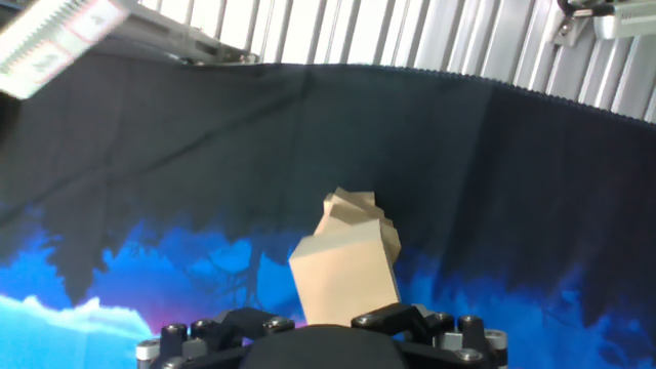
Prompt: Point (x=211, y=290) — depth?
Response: 62.2 cm

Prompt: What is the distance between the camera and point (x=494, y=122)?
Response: 55.8 cm

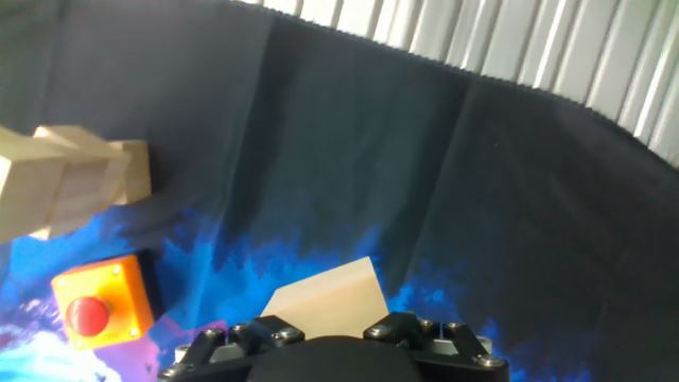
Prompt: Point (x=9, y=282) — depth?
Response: 52.8 cm

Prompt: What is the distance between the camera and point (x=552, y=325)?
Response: 54.3 cm

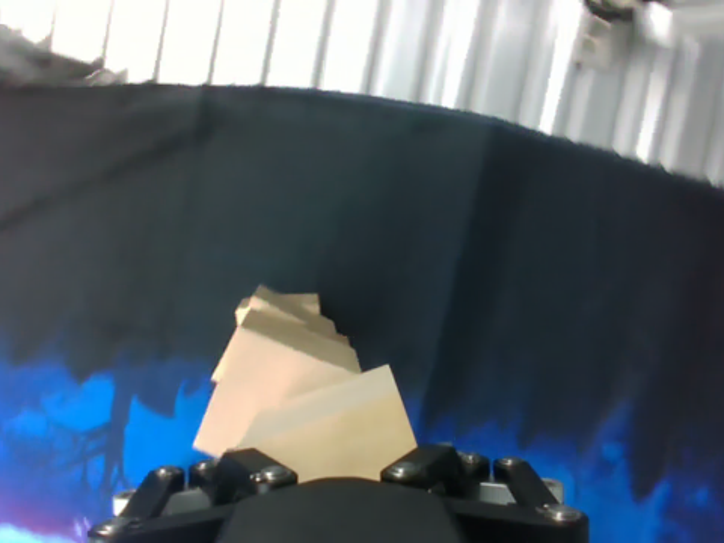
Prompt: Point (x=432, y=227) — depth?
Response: 54.0 cm

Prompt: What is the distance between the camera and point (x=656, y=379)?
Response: 56.5 cm

